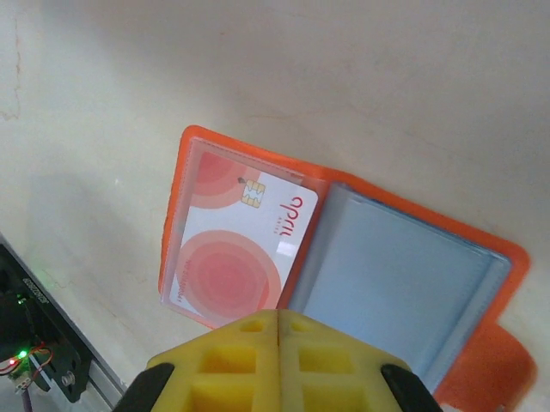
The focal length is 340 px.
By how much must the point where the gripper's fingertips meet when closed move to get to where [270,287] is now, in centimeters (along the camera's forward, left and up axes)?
(6.5, 0.3, -0.5)

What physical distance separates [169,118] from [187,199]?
0.069 meters

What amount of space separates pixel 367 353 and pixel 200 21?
0.176 m

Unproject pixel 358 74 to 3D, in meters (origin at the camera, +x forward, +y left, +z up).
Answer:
(0.136, -0.034, 0.053)

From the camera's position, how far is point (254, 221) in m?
0.151

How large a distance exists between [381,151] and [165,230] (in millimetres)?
113

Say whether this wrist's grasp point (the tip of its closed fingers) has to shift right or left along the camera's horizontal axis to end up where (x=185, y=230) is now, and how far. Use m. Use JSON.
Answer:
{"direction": "left", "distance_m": 0.044}

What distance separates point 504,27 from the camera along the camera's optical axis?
0.108 metres

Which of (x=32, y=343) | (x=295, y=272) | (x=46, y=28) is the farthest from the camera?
(x=32, y=343)

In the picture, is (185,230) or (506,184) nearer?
(506,184)

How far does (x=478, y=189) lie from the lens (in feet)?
0.392

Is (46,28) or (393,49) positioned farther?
(46,28)

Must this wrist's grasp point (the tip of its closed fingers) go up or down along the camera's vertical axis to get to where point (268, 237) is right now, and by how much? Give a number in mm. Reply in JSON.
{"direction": "up", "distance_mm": 20}

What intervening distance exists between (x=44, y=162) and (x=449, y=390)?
1.115 feet

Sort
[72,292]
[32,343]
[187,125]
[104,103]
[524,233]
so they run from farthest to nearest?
[32,343] > [72,292] > [104,103] > [187,125] > [524,233]

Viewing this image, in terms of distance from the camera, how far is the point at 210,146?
0.146 metres

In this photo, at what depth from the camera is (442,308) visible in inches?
5.10

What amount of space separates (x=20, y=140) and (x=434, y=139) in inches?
14.16

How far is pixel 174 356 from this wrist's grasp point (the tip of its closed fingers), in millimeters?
35

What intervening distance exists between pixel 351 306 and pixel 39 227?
0.315m

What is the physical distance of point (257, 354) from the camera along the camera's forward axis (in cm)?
6.9

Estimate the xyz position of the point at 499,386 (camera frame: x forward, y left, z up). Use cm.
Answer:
(12.5, -8.4, -6.7)

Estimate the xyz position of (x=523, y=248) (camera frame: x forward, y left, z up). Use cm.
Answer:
(11.5, -8.6, -1.5)

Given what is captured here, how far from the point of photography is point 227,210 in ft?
0.502

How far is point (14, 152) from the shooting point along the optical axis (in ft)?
1.082

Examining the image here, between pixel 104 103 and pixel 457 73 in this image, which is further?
pixel 104 103

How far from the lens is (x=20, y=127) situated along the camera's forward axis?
31.4 centimetres
